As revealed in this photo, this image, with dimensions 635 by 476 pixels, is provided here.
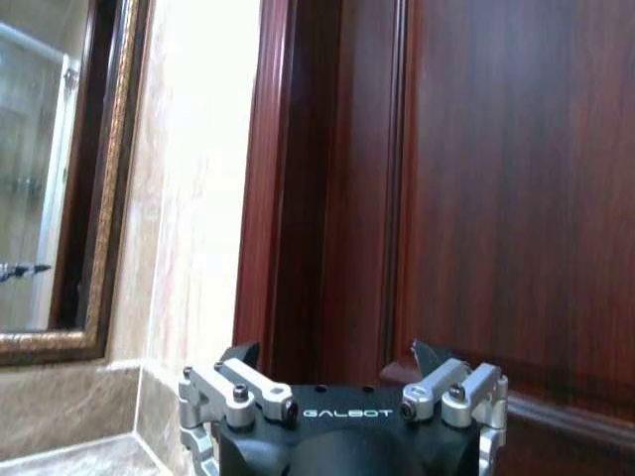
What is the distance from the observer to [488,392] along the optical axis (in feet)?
0.56

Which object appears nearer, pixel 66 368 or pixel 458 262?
pixel 458 262

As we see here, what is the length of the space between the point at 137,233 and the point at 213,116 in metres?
0.29

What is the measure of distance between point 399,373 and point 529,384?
15.6 cm

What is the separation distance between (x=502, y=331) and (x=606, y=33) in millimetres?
261

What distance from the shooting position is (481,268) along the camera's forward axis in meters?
0.40

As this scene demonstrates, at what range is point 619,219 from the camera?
0.32 m

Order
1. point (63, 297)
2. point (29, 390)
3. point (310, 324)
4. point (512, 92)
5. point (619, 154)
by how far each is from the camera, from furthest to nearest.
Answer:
1. point (63, 297)
2. point (29, 390)
3. point (310, 324)
4. point (512, 92)
5. point (619, 154)

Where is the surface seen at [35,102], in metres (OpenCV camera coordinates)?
(-1.801, -0.659, 2.052)

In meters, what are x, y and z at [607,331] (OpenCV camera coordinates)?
(0.280, 0.066, 0.316)

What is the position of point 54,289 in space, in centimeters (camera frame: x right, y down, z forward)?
(-123.6, 16.4, 150.1)

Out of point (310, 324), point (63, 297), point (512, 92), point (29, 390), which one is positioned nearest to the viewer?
point (512, 92)

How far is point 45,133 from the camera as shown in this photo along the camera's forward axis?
199.0 cm

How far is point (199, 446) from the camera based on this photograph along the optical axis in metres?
0.16

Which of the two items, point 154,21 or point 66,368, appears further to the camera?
point 154,21

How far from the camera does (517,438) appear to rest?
35.5 centimetres

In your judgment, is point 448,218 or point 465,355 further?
point 448,218

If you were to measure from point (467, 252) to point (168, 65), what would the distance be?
0.82 metres

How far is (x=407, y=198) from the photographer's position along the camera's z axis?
48.0 cm

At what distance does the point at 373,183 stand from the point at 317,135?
4.83 inches

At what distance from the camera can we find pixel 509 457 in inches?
13.90

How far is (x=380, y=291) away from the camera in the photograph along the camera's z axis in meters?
0.49

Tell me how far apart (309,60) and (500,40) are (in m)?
0.29
